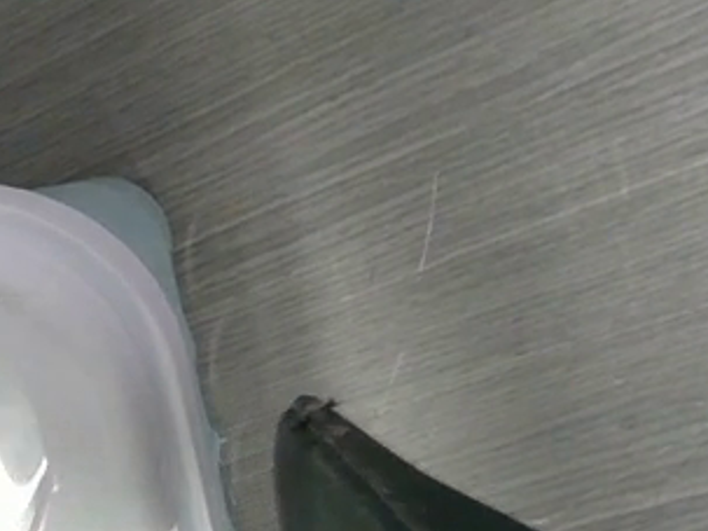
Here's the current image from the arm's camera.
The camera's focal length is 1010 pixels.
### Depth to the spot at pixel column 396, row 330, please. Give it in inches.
11.8in

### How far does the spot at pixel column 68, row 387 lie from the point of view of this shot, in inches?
5.5in

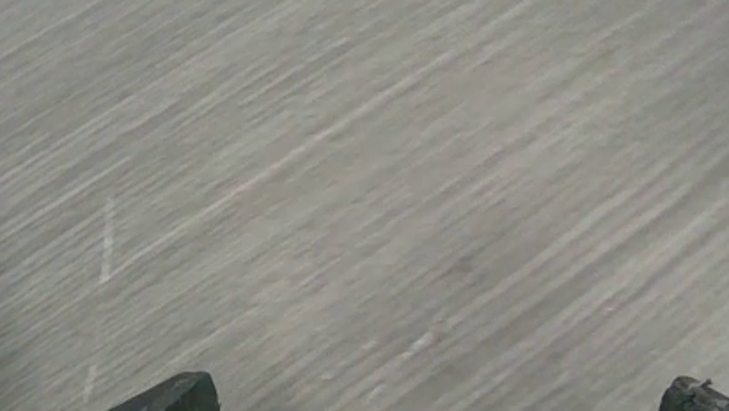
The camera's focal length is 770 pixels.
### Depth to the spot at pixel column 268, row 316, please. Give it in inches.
8.1in

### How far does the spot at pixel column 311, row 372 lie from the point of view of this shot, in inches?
7.7in

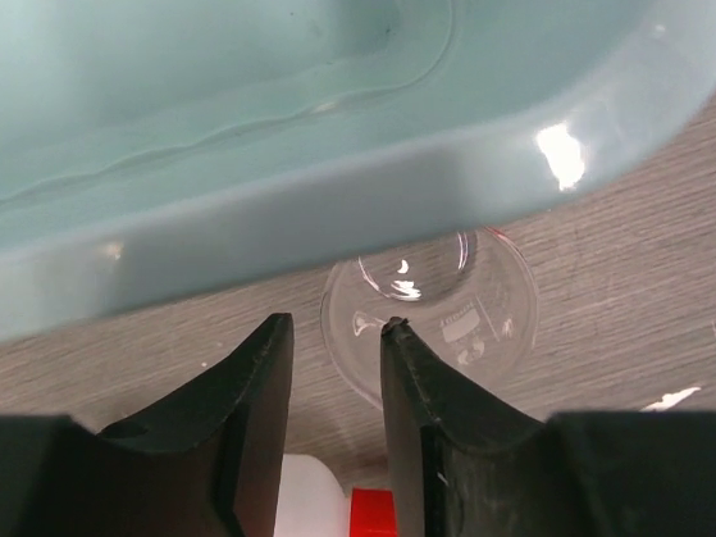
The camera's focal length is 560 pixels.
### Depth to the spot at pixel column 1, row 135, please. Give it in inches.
7.9in

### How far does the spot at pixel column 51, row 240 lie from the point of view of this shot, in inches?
2.7in

